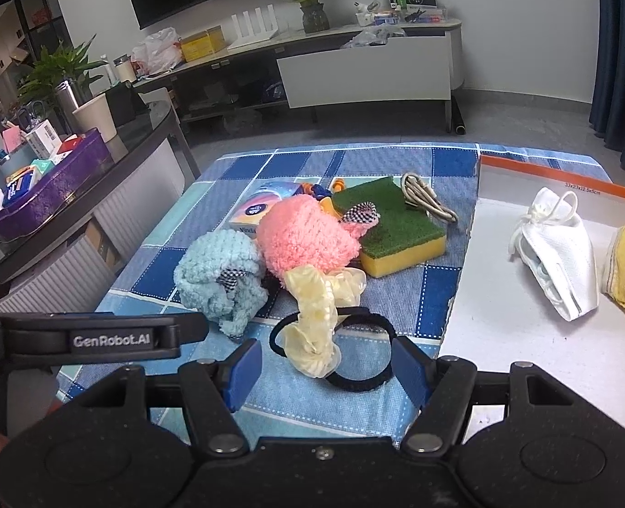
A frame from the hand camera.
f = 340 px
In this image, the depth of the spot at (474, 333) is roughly 22 centimetres.
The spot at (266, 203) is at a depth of 35 centimetres.
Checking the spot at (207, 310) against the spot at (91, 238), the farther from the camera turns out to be the spot at (91, 238).
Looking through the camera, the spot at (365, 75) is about 108 centimetres away.
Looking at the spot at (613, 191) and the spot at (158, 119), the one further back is the spot at (158, 119).
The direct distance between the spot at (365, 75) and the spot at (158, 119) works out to 74 centimetres.
